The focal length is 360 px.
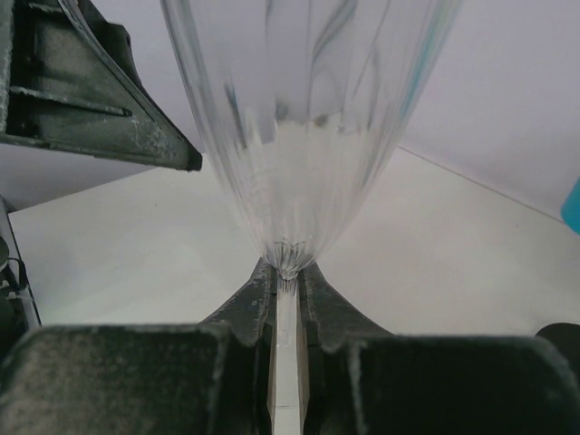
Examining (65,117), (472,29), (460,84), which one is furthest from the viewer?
(460,84)

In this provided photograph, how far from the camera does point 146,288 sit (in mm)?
447

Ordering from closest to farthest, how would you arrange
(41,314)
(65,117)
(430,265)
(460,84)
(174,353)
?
(174,353)
(65,117)
(41,314)
(430,265)
(460,84)

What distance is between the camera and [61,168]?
634mm

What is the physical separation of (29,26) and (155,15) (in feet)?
1.752

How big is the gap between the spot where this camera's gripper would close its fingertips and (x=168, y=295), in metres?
0.337

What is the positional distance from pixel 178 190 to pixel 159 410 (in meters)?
0.627

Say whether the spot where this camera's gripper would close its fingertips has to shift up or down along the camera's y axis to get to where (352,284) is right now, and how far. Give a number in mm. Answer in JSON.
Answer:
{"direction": "down", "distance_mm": 71}

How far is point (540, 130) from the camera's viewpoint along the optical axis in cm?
58.7

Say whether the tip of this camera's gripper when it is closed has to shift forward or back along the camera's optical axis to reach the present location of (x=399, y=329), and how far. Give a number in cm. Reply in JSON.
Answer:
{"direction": "forward", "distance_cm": 26.1}

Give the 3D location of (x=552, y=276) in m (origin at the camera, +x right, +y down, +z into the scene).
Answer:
(0.359, 0.083, 0.484)

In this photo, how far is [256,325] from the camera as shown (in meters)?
0.077

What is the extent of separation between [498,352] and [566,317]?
1.706 feet

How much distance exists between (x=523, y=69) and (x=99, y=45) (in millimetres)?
642

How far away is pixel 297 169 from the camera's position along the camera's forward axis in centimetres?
8.1

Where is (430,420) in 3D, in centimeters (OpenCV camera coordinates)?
(1.2, 1.7, 2.9)

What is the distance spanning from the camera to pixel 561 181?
59.2 centimetres

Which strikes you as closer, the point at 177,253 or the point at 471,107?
the point at 177,253

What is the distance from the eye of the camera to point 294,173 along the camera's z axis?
0.267ft

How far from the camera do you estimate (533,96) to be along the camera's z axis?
0.577 meters

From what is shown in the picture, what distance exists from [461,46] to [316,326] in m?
0.715

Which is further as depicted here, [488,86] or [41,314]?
[488,86]

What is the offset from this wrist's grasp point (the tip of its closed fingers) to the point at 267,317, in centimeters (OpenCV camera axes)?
(-0.4, 0.8, -6.2)

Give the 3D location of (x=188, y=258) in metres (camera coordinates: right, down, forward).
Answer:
(-0.144, 0.058, 0.491)

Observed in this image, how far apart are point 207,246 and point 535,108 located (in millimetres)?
576

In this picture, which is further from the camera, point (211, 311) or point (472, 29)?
point (472, 29)

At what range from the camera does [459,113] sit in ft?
2.242
